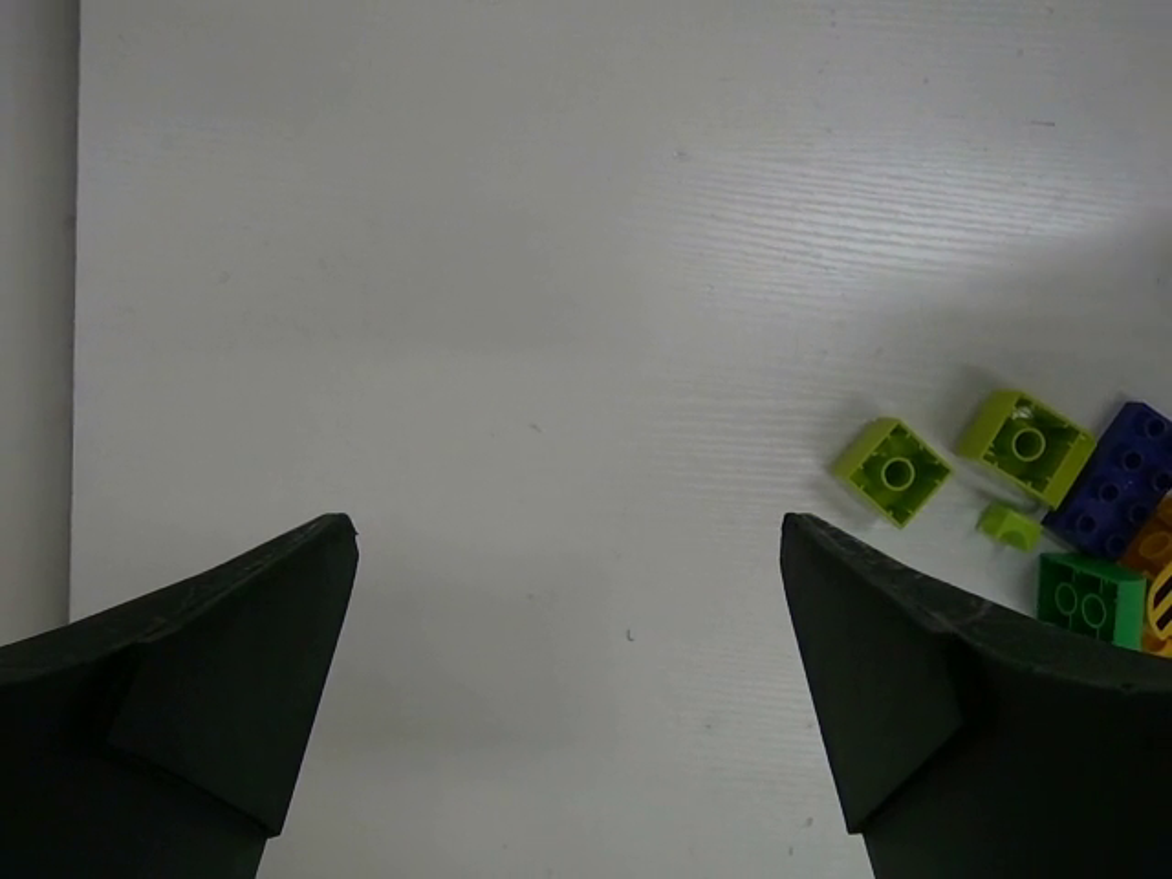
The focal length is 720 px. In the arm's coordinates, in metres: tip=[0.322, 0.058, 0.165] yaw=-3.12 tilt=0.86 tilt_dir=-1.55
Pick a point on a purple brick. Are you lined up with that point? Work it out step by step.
Purple brick: at (1117, 493)
Spot straight below the gripper: (577, 476)
Error right in the image ≈ 0.223 m
Error up in the image ≈ -0.008 m
Image right, in the arm's axes = (cos(yaw), sin(yaw)) = (cos(-3.12), sin(-3.12)) = (-1.000, -0.022)
Image up, in the arm's axes = (-sin(yaw), cos(yaw)) = (0.022, -1.000)
Move = error right × image right + error up × image up = 0.223 × (-1.000, -0.022) + (-0.008) × (0.022, -1.000) = (-0.223, 0.003) m
Goal = tip + move = (0.322, 0.058) + (-0.223, 0.003) = (0.099, 0.061) m
Length of the move = √((-0.223)² + 0.003²) = 0.223 m
Lined up (within 0.02 m)? 0.223 ≥ 0.02, so no
